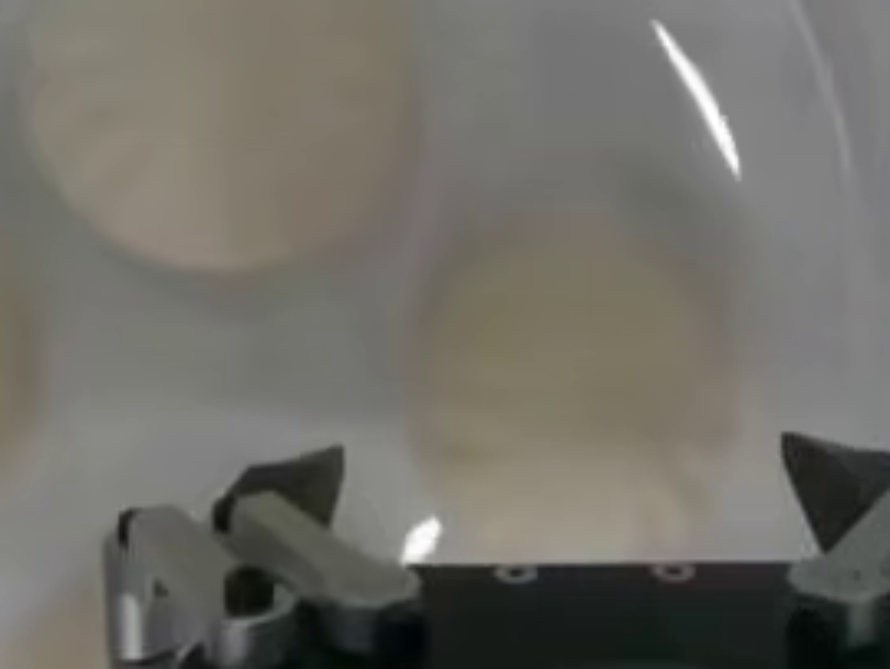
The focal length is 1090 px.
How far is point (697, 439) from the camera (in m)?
0.271
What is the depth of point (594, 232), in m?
0.261
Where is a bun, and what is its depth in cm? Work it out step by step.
Pixel: (571, 354)
Opposite edges: (416, 380), (730, 380)
Apparent span = 730 − 416 = 314 px
Real span ≈ 7.8 cm
Depth = focal length × real span / apparent span = 1090 × 7.8 / 314 = 27.1 cm
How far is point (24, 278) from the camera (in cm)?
22.6
